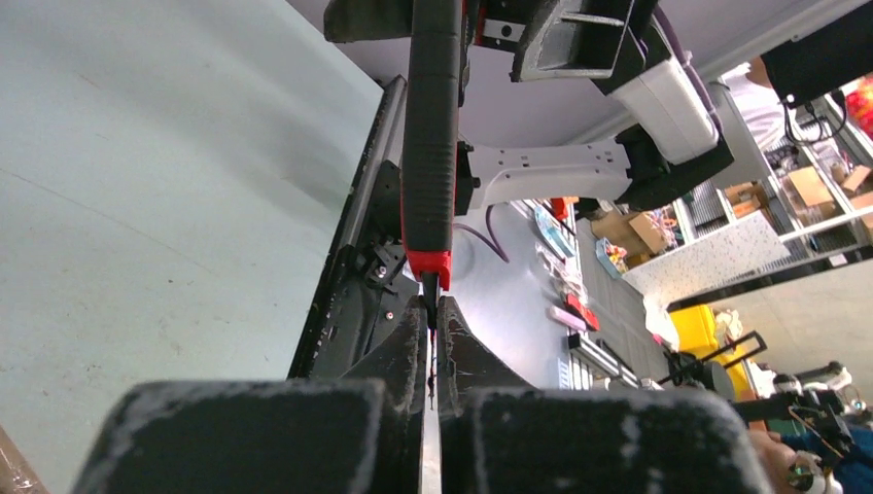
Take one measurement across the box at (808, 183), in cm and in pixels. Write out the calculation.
Actual size: about 31.2 cm
Endpoints: (800, 170), (820, 203)
Size in pixels = sqrt((820 - 800)^2 + (203 - 170)^2) = 39 px
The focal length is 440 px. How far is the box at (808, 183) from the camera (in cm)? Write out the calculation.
Distance = focal length * actual size / size in pixels = 440 * 31.2 / 39 = 352.0 cm
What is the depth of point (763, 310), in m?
3.98
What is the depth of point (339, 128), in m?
0.61
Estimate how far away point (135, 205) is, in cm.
37.7
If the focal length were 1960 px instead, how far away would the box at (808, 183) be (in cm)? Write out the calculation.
Distance = focal length * actual size / size in pixels = 1960 * 31.2 / 39 = 1568.0 cm
